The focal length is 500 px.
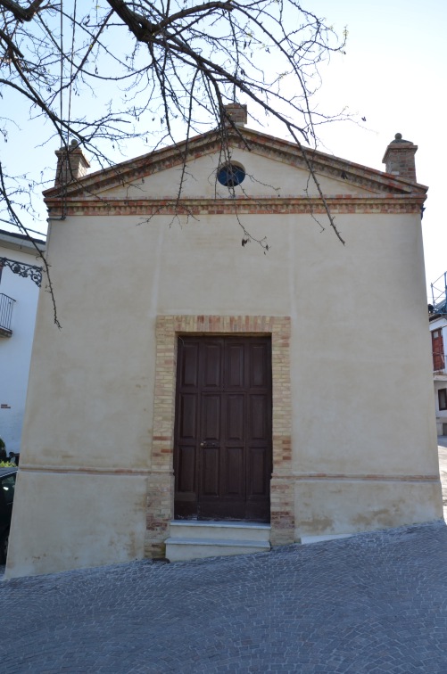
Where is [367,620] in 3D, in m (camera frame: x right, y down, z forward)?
(1.26, 2.49, 4.35)

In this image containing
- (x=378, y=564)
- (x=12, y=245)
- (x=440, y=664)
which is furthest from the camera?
(x=12, y=245)

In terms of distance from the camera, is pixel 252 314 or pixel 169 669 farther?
pixel 252 314

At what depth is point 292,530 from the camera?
6465 mm

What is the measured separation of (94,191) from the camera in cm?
774

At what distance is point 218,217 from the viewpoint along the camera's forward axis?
747 centimetres

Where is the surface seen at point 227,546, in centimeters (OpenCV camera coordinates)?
(5, 269, 634)

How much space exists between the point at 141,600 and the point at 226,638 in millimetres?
1352

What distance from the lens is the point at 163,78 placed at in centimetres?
447

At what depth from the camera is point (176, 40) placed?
402 cm

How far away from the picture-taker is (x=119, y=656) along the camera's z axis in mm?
4105

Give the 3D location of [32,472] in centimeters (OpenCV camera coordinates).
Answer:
(-263, 186, 681)

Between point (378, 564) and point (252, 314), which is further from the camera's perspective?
point (252, 314)

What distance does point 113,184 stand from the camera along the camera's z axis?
7738 millimetres

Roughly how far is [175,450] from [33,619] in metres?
2.68

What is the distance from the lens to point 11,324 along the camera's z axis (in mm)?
16766

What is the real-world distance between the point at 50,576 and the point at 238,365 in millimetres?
3759

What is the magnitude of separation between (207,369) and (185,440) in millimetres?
1074

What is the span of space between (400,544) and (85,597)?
3.70 metres

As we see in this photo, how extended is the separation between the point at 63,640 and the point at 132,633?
24.2 inches

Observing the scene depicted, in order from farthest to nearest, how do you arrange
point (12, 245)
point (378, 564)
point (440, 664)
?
point (12, 245), point (378, 564), point (440, 664)

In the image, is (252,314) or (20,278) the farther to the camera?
(20,278)

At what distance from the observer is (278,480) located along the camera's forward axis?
21.6ft
